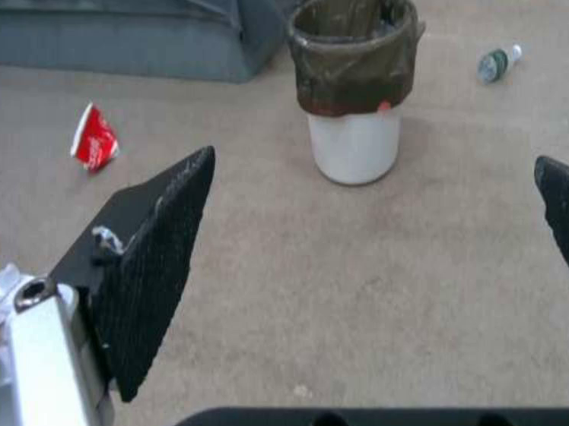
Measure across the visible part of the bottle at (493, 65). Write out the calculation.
Actual size ≈ 14.6 cm
Edges: (479, 80), (514, 45)
Apparent size = √((514 - 479)² + (80 - 45)²) = 49 px
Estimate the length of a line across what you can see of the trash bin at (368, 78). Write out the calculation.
Actual size ≈ 22.3 cm
Edges: (298, 90), (413, 72)
Apparent size = √((413 - 298)² + (90 - 72)²) = 116 px
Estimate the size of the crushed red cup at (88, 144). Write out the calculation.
Actual size ≈ 11.7 cm
Edges: (76, 158), (108, 123)
Apparent size = √((108 - 76)² + (158 - 123)²) = 47 px
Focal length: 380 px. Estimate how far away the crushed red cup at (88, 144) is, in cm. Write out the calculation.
Depth = focal length × actual size / apparent size = 380 × 11.7 / 47 = 94.6 cm
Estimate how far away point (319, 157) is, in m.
0.819
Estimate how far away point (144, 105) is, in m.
1.112
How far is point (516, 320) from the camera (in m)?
0.568
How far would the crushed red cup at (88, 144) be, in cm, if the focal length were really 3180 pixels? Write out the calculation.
Depth = focal length × actual size / apparent size = 3180 × 11.7 / 47 = 791.6 cm
